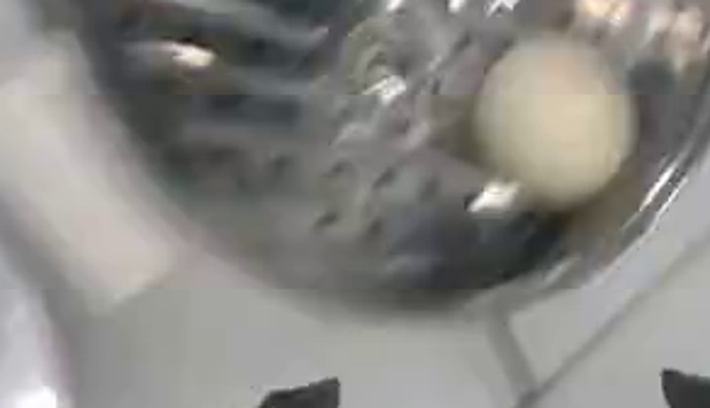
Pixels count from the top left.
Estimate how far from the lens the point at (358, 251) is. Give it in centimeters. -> roughly 34.8 cm
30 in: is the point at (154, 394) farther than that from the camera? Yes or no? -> no
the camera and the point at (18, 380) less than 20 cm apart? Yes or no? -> no
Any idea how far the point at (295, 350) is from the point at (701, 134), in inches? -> roughly 11.4 in
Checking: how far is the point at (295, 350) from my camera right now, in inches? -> roughly 20.2 in
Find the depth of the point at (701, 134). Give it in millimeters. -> roughly 332 mm
